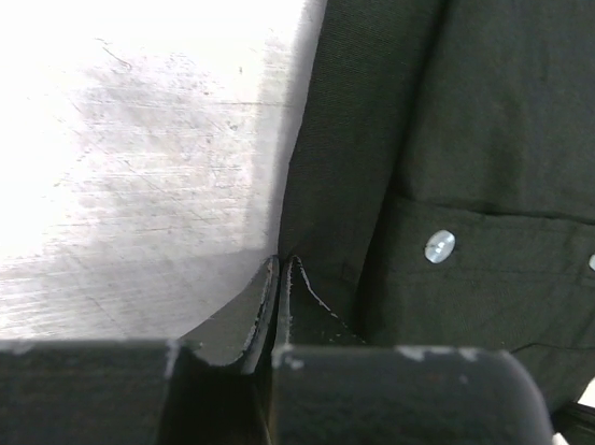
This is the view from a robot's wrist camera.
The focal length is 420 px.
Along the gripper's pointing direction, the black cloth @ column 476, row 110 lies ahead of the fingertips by 3.0 centimeters.
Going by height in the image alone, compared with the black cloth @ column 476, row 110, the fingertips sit lower.
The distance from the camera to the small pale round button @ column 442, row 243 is 14.4 centimeters.
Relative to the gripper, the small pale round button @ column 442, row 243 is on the right.
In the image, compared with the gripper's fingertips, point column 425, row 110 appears higher.
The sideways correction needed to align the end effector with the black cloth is 6.0 centimeters right.
